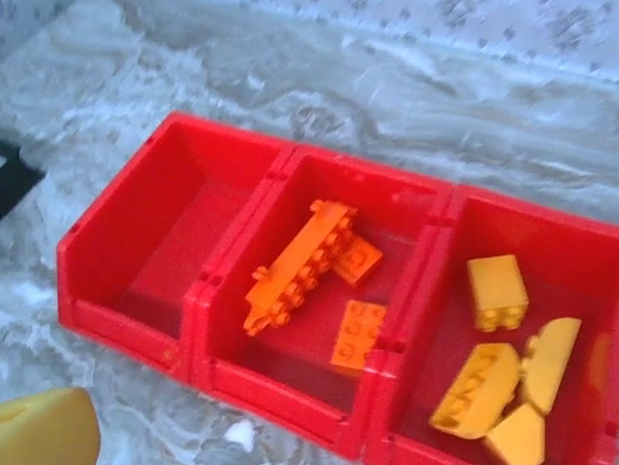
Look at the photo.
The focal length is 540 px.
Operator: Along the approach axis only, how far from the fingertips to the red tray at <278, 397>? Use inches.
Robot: 6.9
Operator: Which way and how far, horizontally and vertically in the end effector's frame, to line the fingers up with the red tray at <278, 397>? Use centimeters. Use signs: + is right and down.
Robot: [-4.7, 17.0]
